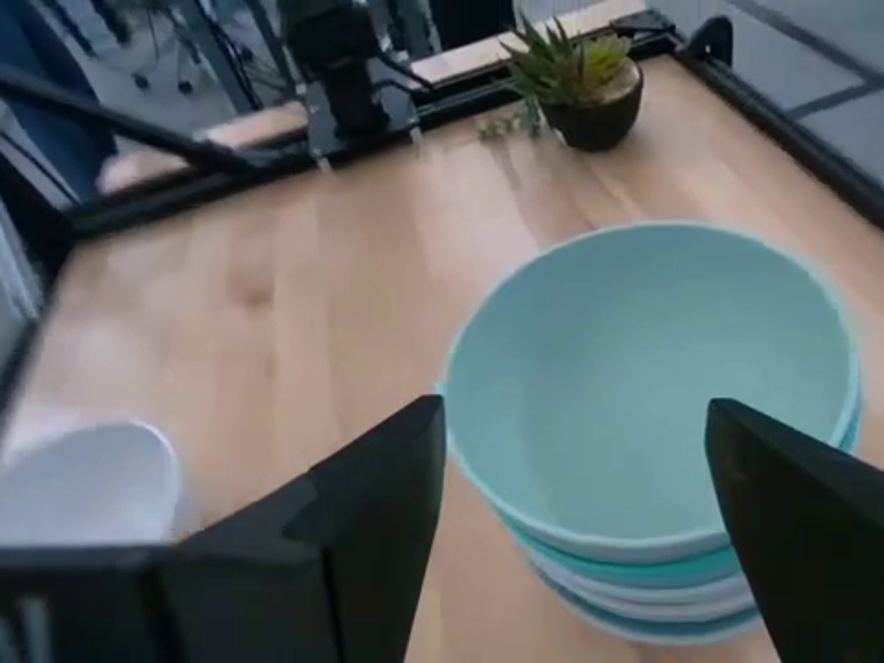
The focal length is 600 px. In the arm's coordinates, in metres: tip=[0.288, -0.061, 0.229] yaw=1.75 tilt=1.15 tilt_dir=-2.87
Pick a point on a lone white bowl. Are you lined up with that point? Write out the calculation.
Lone white bowl: pixel (69, 487)
Going straight down, the gripper lands: below the picture
Offset right in the picture ≈ -0.340 m
Offset up in the picture ≈ 0.126 m
Picture right, in the arm's axes = (cos(yaw), sin(yaw)) = (cos(1.75), sin(1.75)) = (-0.178, 0.984)
Picture up, in the arm's axes = (-sin(yaw), cos(yaw)) = (-0.984, -0.178)
Move = offset right × picture right + offset up × picture up = -0.340 × (-0.178, 0.984) + 0.126 × (-0.984, -0.178) = (-0.063, -0.357) m
New position = tip + move = (0.288, -0.061) + (-0.063, -0.357) = (0.225, -0.418) m
Length of the move = √((-0.063)² + (-0.357)²) = 0.363 m
Lined up (within 0.02 m)? 0.363 ≥ 0.02, so no
